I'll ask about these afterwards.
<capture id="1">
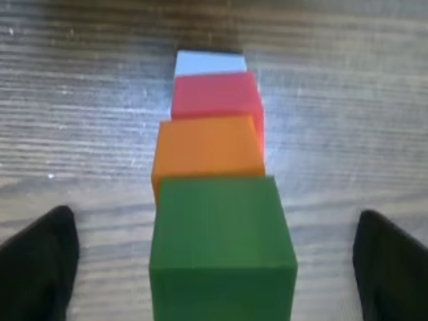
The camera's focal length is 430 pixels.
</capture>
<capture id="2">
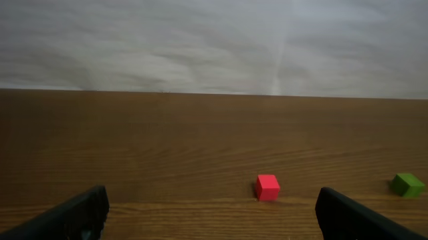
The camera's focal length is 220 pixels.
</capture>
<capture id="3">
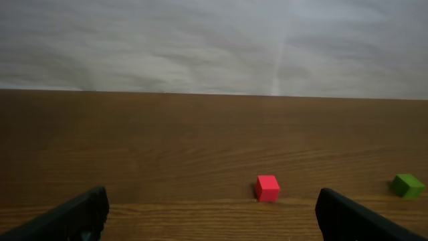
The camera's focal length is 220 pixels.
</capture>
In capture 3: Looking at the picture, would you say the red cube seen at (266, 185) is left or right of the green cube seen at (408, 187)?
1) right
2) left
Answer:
2) left
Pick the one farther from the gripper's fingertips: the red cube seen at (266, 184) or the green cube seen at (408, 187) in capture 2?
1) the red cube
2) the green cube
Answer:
2) the green cube
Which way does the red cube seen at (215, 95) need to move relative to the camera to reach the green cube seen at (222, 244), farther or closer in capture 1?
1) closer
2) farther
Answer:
1) closer
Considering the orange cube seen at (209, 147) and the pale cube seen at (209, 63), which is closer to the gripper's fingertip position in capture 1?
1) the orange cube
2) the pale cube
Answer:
1) the orange cube
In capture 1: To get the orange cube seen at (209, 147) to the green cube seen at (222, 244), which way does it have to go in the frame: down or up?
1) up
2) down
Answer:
2) down
